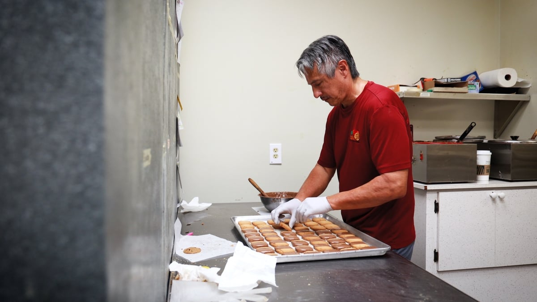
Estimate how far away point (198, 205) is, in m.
2.07
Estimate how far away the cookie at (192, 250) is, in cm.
128.0
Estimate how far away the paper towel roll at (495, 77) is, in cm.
288.9
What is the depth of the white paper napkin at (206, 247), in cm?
134.1
